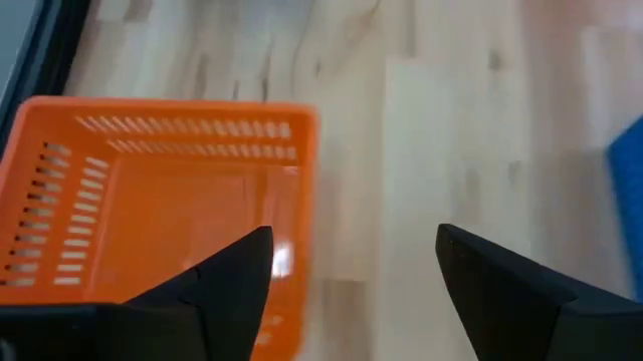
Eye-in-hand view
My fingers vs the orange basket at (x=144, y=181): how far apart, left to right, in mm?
left: 128
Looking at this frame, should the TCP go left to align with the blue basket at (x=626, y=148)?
no
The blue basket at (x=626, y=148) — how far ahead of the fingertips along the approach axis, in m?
0.083
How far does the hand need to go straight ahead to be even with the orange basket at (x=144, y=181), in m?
0.103
